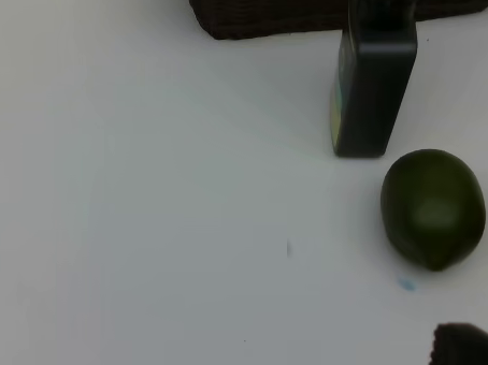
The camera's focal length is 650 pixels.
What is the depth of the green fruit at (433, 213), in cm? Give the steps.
Real size ~ 7.3 cm
Edge pixels: (418, 150), (447, 266)
Size in the image = sqrt((447 - 418)**2 + (266 - 150)**2) = 120 px
Depth = focal length * real size / size in the image = 650 * 7.3 / 120 = 39.5 cm
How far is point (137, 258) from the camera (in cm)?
40.8
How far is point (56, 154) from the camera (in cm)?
45.8
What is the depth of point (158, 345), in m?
0.375
